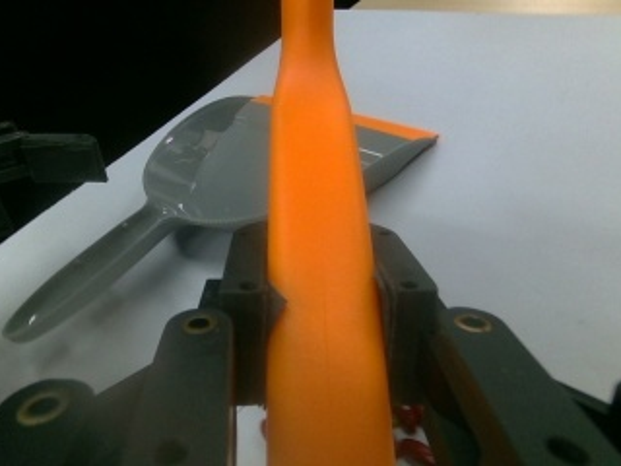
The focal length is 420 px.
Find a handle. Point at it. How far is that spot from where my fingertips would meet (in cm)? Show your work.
Where the fingertips would meet: at (308, 256), depth ≈ 11.2 cm
Handle: at (96, 266), depth ≈ 23.1 cm
Ahead = object depth - fingertip depth = 23.1 - 11.2 = 11.9 cm
Right of the fingertips ≈ -10.7 cm
Down from the fingertips ≈ 1.3 cm
Distance = √(ahead² + right² + down²) = √(11.9² + (-10.7)² + 1.3²) = 16.1 cm
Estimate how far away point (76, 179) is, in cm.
21.0
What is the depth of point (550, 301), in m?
0.168
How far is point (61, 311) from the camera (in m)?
0.221
